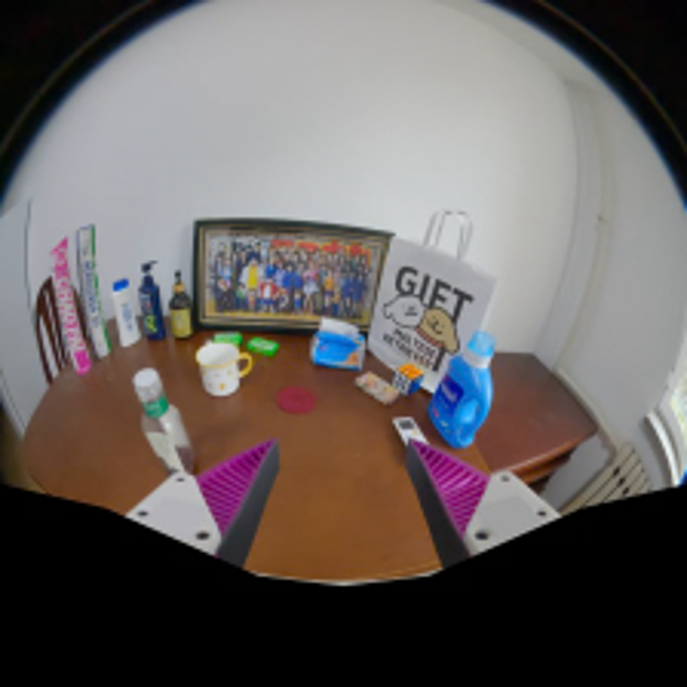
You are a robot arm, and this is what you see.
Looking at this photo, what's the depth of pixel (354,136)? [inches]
About 25.3 inches
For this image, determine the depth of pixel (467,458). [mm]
About 485 millimetres
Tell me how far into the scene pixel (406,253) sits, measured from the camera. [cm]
About 63.1 centimetres
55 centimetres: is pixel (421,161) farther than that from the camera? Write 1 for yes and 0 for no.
1
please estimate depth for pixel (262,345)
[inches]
About 28.1 inches
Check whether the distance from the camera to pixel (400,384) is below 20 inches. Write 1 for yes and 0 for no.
0
